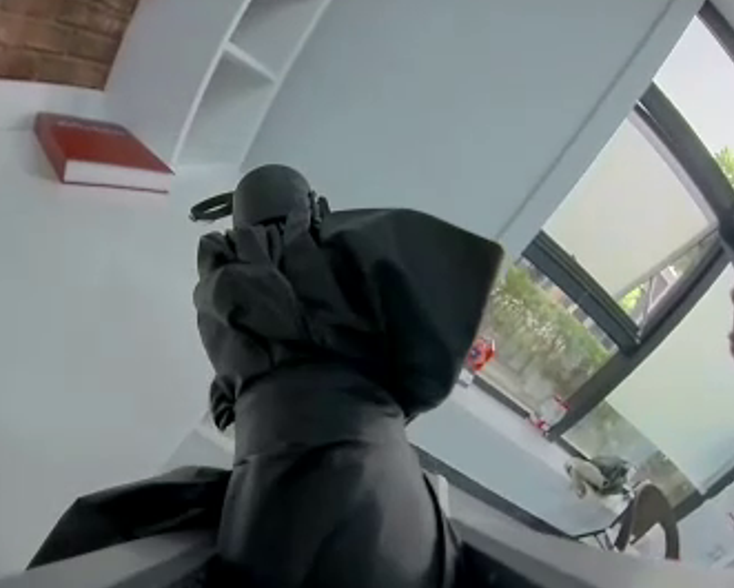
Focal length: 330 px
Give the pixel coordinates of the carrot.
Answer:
I don't see a carrot.
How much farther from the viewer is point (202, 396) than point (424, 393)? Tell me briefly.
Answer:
Roughly 14.4 cm farther from the camera.
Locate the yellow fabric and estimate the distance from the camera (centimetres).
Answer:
I don't see any yellow fabric in this image.
